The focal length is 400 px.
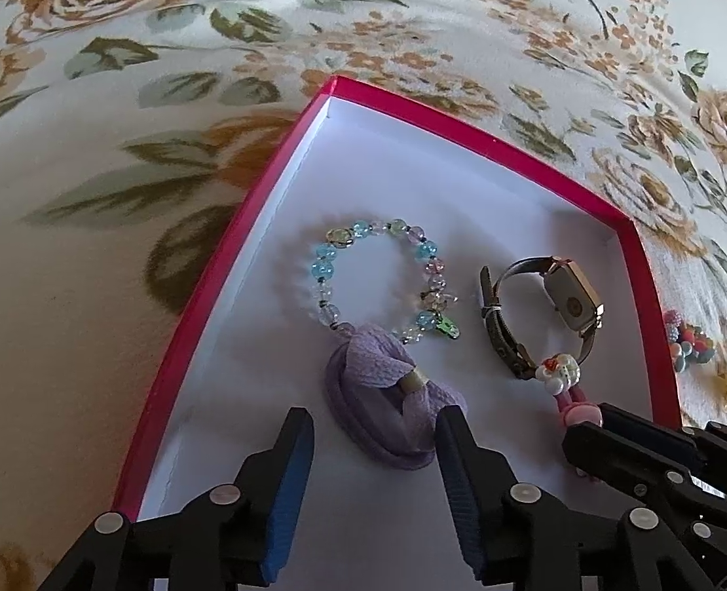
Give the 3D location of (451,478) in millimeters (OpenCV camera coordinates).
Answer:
(23, 49, 98)

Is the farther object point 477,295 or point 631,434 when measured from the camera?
point 477,295

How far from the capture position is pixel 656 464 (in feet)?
0.352

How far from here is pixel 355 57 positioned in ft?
0.909

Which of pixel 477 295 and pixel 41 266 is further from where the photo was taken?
pixel 477 295

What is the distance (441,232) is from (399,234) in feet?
0.077

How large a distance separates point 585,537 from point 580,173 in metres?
0.278

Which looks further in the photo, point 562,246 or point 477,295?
point 562,246

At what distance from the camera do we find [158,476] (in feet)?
0.333

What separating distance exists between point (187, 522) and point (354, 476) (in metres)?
0.069

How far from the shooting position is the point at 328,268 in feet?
0.528

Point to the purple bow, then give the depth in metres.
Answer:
(391, 401), 0.129 metres

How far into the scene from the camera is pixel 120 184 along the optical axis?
0.511ft

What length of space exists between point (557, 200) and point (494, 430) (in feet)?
0.514

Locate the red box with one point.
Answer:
(204, 309)

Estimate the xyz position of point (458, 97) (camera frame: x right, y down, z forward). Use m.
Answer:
(0.071, -0.152, 0.277)

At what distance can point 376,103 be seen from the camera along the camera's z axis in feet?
0.680

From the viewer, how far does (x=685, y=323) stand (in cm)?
21.6

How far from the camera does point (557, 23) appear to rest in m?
0.362
